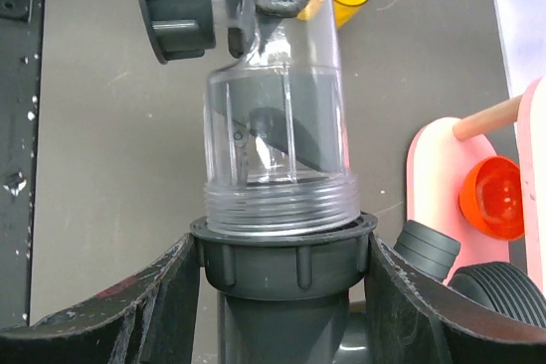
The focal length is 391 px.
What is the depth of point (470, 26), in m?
0.681
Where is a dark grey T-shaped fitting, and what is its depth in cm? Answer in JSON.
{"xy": [277, 348], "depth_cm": 13.2}
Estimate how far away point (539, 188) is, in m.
0.371
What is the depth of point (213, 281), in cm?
12.9
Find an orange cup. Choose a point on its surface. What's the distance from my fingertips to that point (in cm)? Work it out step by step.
Where the fingertips would meet: at (286, 244), depth: about 14.9 cm
Orange cup: at (490, 199), depth: about 52.9 cm
Forward = object depth - fingertip depth = 52.9 - 14.9 = 38.0 cm
Right of the fingertips: about 26.9 cm
Down from the fingertips: about -0.9 cm
Total distance = sqrt(forward^2 + right^2 + down^2) = sqrt(38.0^2 + 26.9^2 + (-0.9)^2) = 46.6 cm
